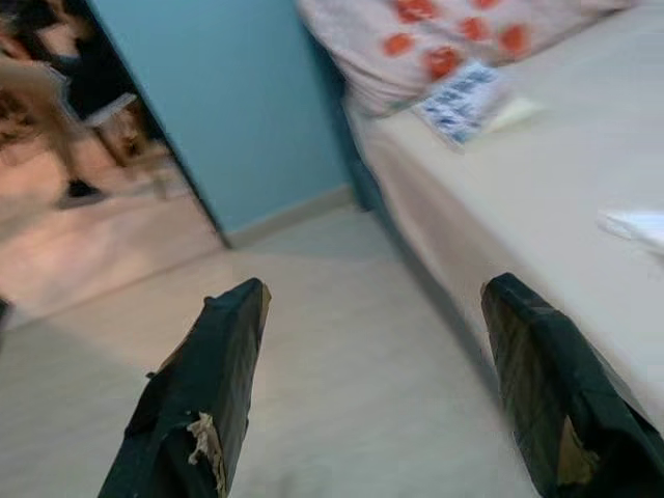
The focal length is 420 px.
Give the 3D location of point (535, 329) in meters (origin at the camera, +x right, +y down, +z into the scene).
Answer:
(0.038, 0.016, 0.078)

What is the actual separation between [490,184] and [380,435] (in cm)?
53.5

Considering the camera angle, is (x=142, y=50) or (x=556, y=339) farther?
(x=142, y=50)

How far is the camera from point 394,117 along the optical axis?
802 mm

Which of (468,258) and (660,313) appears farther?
(468,258)

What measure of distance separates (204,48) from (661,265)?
37.77 inches

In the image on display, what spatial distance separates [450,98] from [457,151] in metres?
0.154

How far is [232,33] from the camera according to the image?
0.966 metres

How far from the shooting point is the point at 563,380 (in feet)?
0.222

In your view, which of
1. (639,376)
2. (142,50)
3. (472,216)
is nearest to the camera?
(639,376)

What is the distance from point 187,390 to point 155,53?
3.489 feet

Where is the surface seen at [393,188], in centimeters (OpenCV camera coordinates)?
(11.5, -10.4, 79.5)

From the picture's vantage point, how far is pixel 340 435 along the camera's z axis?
2.740 feet

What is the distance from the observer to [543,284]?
0.443 metres

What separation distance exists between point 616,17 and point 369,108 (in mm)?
523

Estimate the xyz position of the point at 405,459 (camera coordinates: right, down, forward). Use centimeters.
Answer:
(13.5, 40.4, 78.1)

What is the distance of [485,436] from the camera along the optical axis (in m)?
0.772

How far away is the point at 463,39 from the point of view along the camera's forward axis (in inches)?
30.17

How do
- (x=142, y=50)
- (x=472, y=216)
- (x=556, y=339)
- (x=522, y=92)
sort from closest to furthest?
(x=556, y=339), (x=472, y=216), (x=522, y=92), (x=142, y=50)

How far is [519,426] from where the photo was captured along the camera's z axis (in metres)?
0.084

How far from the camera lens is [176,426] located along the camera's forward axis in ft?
0.199

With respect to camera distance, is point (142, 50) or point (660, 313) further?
point (142, 50)
